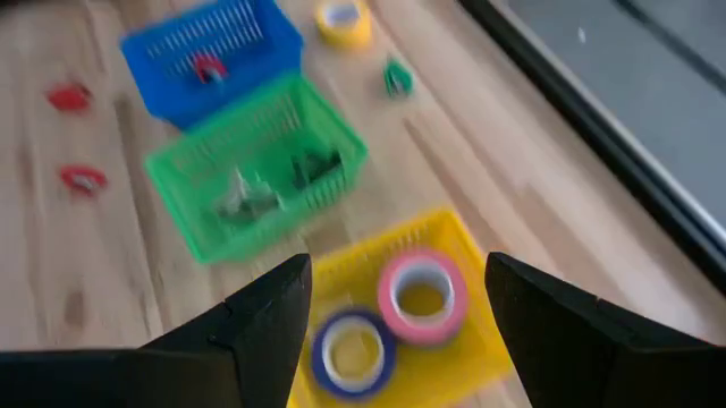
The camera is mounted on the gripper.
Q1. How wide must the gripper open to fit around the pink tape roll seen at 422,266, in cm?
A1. Probably around 5.9cm.

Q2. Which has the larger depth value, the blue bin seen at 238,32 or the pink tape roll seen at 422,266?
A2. The blue bin is more distant.

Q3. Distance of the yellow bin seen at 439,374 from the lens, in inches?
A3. 10.6in or so.

